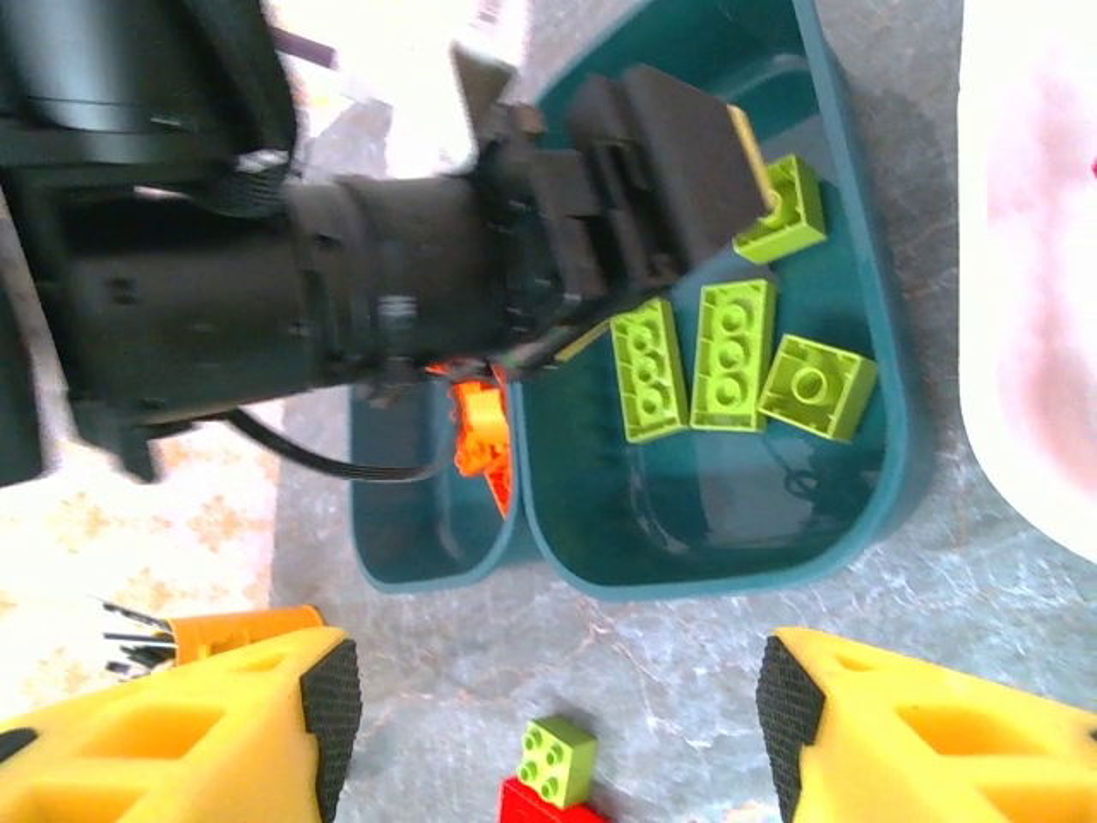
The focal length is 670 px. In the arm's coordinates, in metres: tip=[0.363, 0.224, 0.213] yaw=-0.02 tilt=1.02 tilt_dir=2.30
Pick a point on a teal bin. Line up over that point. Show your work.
Teal bin: pixel (905, 463)
Where the gripper would land: (992, 596)
Error right in the image ≈ 0.001 m
Error up in the image ≈ 0.038 m
Image right, in the arm's axes = (cos(yaw), sin(yaw)) = (cos(-0.02), sin(-0.02)) = (1.000, -0.020)
Image up, in the arm's axes = (-sin(yaw), cos(yaw)) = (0.020, 1.000)
Move = error right × image right + error up × image up = 0.001 × (1.000, -0.020) + 0.038 × (0.020, 1.000) = (0.002, 0.038) m
Target = tip + move = (0.363, 0.224) + (0.002, 0.038) = (0.365, 0.262) m
Length of the move = √(0.002² + 0.038²) = 0.038 m
Lined up already (within 0.02 m)? 0.038 ≥ 0.02, so no
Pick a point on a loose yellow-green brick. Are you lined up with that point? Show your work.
Loose yellow-green brick: pixel (557, 755)
Where the gripper would land: (992, 596)
Error right in the image ≈ -0.189 m
Error up in the image ≈ -0.083 m
Image right, in the arm's axes = (cos(yaw), sin(yaw)) = (cos(-0.02), sin(-0.02)) = (1.000, -0.020)
Image up, in the arm's axes = (-sin(yaw), cos(yaw)) = (0.020, 1.000)
Move = error right × image right + error up × image up = -0.189 × (1.000, -0.020) + (-0.083) × (0.020, 1.000) = (-0.191, -0.079) m
Target = tip + move = (0.363, 0.224) + (-0.191, -0.079) = (0.172, 0.145) m
Length of the move = √((-0.191)² + (-0.079)²) = 0.207 m
Lined up (within 0.02 m)? 0.207 ≥ 0.02, so no
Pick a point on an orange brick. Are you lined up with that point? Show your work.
Orange brick: pixel (480, 420)
Where the gripper would land: (992, 596)
Error right in the image ≈ -0.239 m
Error up in the image ≈ 0.089 m
Image right, in the arm's axes = (cos(yaw), sin(yaw)) = (cos(-0.02), sin(-0.02)) = (1.000, -0.020)
Image up, in the arm's axes = (-sin(yaw), cos(yaw)) = (0.020, 1.000)
Move = error right × image right + error up × image up = -0.239 × (1.000, -0.020) + 0.089 × (0.020, 1.000) = (-0.237, 0.094) m
Target = tip + move = (0.363, 0.224) + (-0.237, 0.094) = (0.126, 0.318) m
Length of the move = √((-0.237)² + 0.094²) = 0.255 m
Lined up (within 0.02 m)? 0.255 ≥ 0.02, so no
